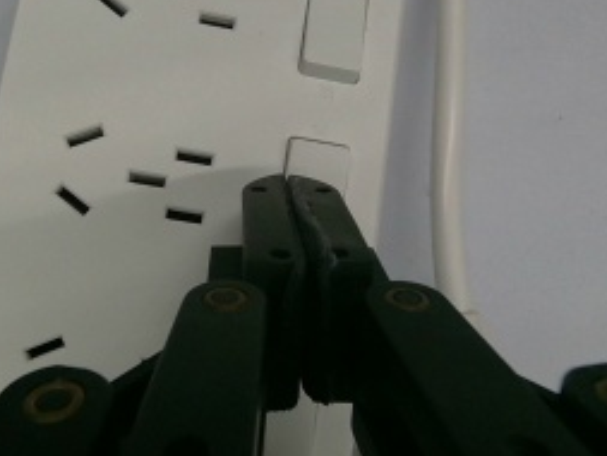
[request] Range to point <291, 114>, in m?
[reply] 0.114 m
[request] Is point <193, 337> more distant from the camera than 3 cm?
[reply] yes
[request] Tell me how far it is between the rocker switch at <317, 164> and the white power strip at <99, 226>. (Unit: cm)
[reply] 4.8 cm
